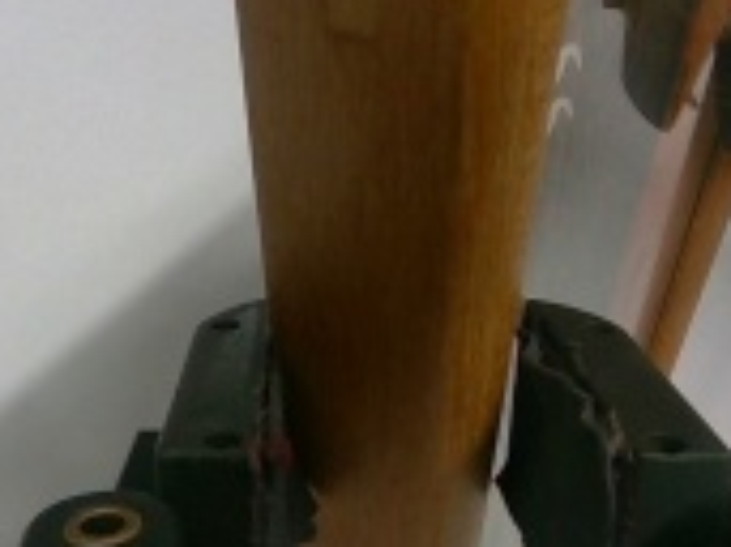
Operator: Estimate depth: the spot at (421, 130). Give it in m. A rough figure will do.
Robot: About 0.07 m.
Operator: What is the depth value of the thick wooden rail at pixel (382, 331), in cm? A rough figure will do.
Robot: About 8 cm.
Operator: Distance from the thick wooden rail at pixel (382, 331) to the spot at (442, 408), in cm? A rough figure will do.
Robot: About 1 cm.
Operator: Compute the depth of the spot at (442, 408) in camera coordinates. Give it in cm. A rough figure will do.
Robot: About 8 cm.
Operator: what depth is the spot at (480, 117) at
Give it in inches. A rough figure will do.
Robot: About 3 in.
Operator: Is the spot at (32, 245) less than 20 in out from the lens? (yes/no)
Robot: Yes.
